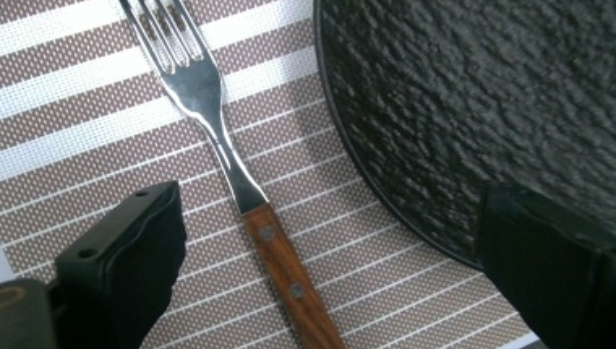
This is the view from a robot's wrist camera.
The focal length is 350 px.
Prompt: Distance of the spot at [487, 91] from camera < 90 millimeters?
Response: nope

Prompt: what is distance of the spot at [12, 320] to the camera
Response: roughly 52 millimeters

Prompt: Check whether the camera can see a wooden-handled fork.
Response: yep

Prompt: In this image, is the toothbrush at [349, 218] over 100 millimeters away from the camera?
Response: I can't tell, because I don't see any toothbrush.

